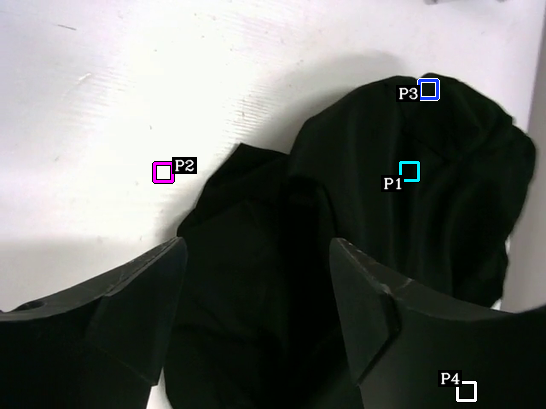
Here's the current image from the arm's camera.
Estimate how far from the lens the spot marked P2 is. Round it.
26 centimeters

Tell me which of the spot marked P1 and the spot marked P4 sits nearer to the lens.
The spot marked P4

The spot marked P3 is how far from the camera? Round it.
30 centimeters

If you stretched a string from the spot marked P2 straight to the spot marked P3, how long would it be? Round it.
25 centimeters

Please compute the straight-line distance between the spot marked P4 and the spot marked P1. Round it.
25 centimeters

